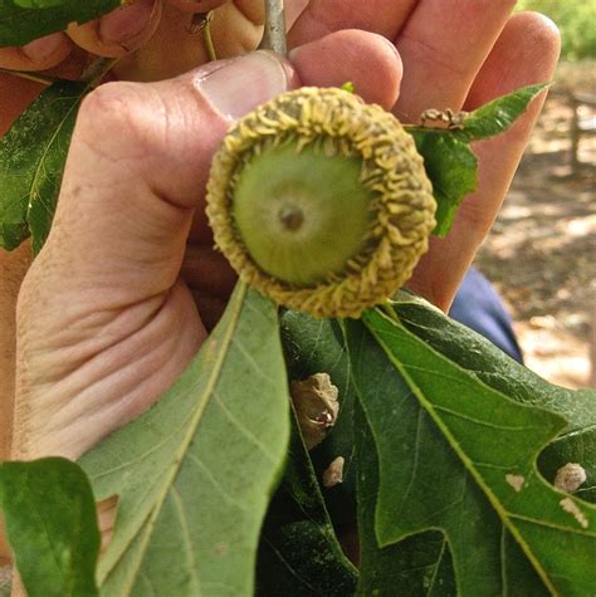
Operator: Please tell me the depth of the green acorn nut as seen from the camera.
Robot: approximately 8.8 inches
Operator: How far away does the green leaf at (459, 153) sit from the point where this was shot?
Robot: approximately 9.4 inches
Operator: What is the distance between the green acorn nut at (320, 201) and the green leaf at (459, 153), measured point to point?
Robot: approximately 1.2 inches
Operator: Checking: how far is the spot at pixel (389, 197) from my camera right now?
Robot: approximately 8.8 inches
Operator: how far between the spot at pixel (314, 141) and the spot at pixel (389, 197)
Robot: approximately 0.6 inches
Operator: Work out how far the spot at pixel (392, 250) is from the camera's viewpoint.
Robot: approximately 8.9 inches
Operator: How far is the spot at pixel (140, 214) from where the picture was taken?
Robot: approximately 10.0 inches
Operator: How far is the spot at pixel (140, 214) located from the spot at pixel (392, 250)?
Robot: approximately 2.2 inches
